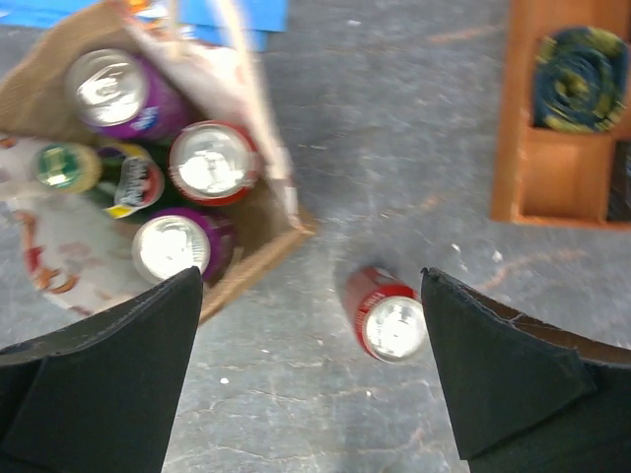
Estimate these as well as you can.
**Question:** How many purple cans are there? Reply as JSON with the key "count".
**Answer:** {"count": 2}

**Question:** which one closer to camera, point 549,336 or point 340,263?
**Answer:** point 549,336

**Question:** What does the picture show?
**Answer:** A gripper is over a worn grey surface with a red can between its dark fingers, beside a paper bag of drinks and an orange-brown tray.

**Question:** What's the range from the camera to the spot at 70,168, in mm? Digits only.
**Answer:** 209

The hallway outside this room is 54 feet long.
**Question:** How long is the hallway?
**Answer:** 54 feet

**Question:** How far is point 260,129 from where the picture was taken, in mm? Digits only.
**Answer:** 188

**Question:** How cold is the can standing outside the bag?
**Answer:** Can't tell from a photo

**Question:** Give me the depth of point 481,329. In mm, please. Digits only.
**Answer:** 97

